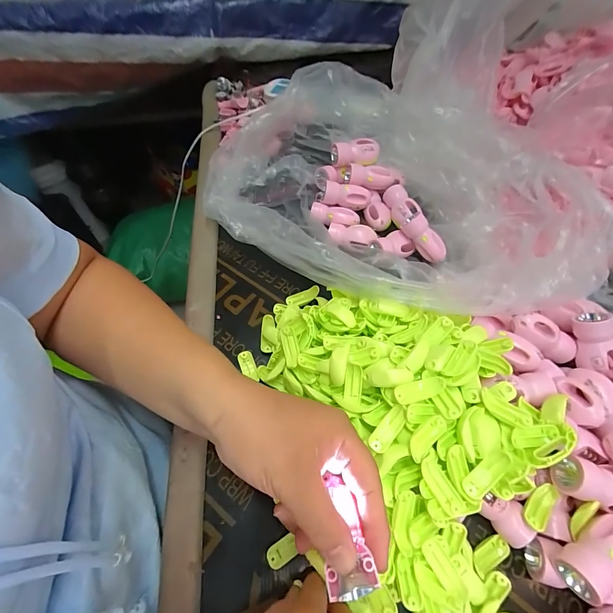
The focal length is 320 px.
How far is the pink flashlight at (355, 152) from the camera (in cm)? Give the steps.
Edges: (330, 154), (379, 150)
Real span ~ 6.7 cm
Span in the image = sqrt((379 - 330)**2 + (154 - 150)**2) = 49 px
Distance = focal length * real span / span in the image = 320 * 6.7 / 49 = 43.8 cm
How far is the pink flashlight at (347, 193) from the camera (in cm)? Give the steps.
Edges: (318, 191), (370, 202)
Real span ~ 7.1 cm
Span in the image = sqrt((370 - 318)**2 + (202 - 191)**2) = 53 px
Distance = focal length * real span / span in the image = 320 * 7.1 / 53 = 42.9 cm
